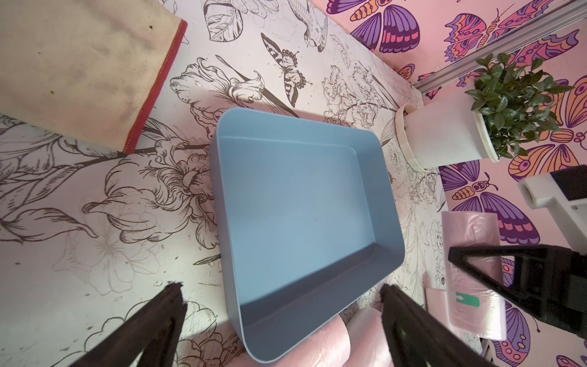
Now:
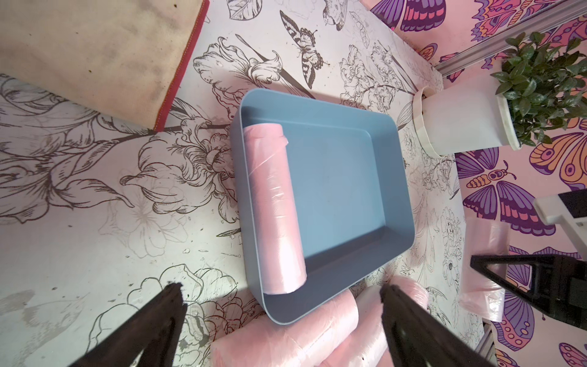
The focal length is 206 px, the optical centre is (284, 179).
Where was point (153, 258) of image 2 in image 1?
[118, 294]
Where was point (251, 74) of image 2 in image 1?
[232, 94]
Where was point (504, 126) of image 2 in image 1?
[482, 140]
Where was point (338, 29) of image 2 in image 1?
[320, 51]
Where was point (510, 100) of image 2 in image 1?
[485, 115]
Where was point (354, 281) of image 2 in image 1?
[345, 305]
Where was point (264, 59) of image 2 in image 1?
[245, 79]
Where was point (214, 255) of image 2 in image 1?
[190, 286]
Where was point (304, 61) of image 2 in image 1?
[286, 80]
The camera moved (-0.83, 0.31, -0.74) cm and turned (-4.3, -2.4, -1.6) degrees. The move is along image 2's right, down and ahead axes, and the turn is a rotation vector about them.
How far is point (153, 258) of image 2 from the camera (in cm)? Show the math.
In image 1: (118, 294)
Lens distortion: small, but non-square pixels can throw off triangulation
Estimated depth ≈ 15.2 cm
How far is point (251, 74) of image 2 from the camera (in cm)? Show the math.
In image 1: (232, 94)
Lens distortion: small, but non-square pixels can throw off triangulation
Estimated depth ≈ 22.4 cm
